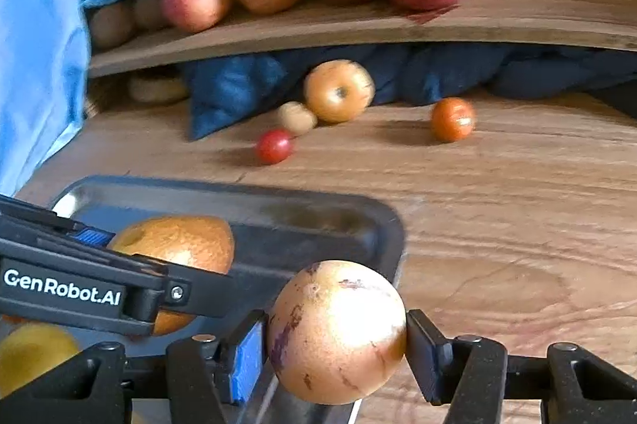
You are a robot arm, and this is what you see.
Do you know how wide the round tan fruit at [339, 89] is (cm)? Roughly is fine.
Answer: 5cm
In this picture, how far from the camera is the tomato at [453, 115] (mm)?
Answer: 271mm
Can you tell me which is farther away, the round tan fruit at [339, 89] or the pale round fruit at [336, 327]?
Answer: the round tan fruit
